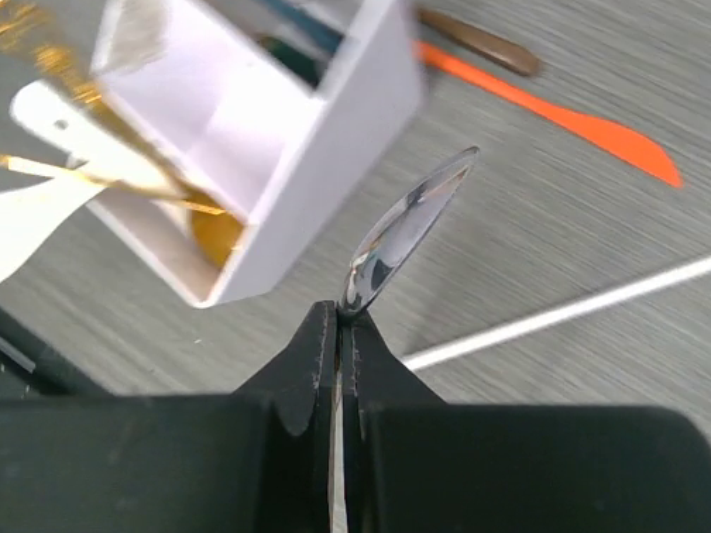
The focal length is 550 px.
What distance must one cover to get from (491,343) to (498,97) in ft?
0.405

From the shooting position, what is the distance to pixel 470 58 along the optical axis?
0.278 m

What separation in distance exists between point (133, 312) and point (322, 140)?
0.186 m

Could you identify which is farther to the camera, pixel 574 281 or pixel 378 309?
pixel 378 309

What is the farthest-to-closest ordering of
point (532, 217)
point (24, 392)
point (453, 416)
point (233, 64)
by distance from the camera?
1. point (24, 392)
2. point (233, 64)
3. point (532, 217)
4. point (453, 416)

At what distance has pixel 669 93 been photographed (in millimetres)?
259

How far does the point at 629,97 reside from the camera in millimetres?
263

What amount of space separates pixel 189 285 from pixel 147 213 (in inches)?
2.07

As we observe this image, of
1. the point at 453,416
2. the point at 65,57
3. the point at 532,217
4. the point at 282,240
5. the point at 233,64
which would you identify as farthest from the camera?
the point at 233,64

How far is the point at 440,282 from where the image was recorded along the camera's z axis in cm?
28.4

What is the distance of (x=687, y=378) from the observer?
259 millimetres

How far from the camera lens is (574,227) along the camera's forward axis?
0.269 metres

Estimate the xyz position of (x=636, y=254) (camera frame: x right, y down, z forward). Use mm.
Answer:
(134, -6, 263)

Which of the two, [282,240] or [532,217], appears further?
[532,217]

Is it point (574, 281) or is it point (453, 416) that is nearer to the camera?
point (453, 416)

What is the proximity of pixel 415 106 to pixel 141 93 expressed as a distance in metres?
0.130

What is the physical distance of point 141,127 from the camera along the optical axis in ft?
0.726

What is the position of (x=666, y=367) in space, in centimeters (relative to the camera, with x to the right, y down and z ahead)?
(14.7, 4.8, 26.1)

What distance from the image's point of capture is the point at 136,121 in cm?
22.1

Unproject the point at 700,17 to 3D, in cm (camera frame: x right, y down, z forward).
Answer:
(16.2, -11.7, 25.6)

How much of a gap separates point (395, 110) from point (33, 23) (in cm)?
14.9

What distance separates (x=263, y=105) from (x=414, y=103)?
0.086 m

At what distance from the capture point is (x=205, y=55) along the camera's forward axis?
268 millimetres
